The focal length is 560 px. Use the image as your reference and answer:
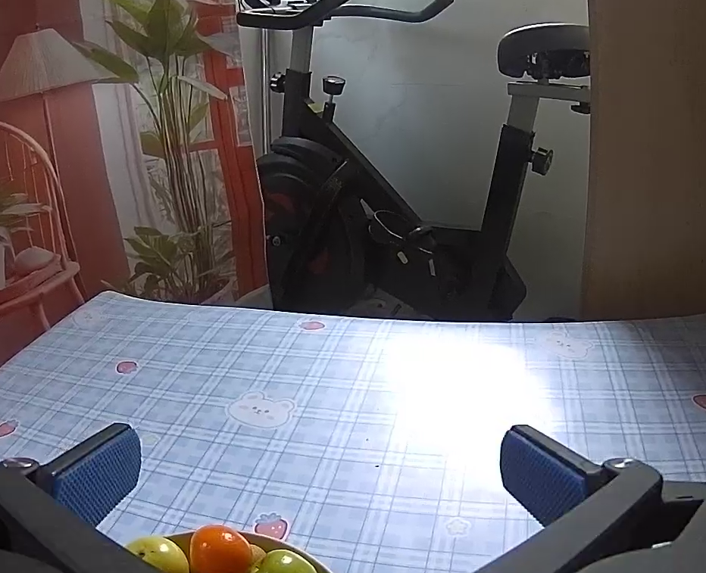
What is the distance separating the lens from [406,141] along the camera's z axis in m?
1.521

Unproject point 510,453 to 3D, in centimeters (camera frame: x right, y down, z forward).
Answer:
(3.7, 3.9, 12.4)

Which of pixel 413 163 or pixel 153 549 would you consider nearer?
pixel 153 549

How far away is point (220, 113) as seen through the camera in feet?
4.065

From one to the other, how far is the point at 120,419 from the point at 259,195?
0.928 m

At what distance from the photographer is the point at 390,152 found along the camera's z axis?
1556 millimetres

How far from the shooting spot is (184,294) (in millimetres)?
1266

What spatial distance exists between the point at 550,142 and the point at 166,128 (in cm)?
89.0

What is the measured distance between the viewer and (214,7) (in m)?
1.142

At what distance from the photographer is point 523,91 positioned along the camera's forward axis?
974 millimetres

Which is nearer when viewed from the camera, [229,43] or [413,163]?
[229,43]

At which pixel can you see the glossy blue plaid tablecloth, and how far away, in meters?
(473, 389), 0.527 meters

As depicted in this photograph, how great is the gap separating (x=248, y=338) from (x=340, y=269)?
794mm

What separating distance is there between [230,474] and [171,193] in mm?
882

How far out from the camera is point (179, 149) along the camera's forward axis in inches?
46.48

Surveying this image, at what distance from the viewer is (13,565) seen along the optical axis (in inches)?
2.09

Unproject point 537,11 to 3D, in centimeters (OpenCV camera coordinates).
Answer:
(43.5, -63.4, 115.5)
